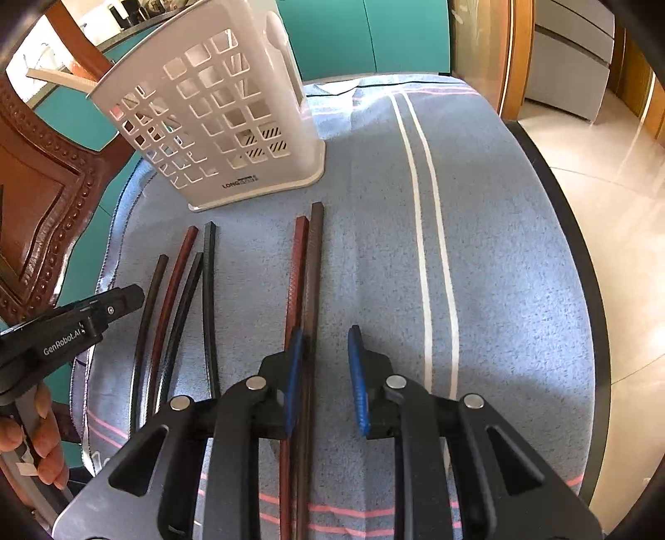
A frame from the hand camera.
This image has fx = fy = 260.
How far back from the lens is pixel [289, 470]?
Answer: 98 mm.
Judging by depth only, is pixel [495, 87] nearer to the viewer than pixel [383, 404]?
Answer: No.
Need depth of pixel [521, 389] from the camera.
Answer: 86 mm.
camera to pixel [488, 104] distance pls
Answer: 173 mm.
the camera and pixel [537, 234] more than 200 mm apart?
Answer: No.
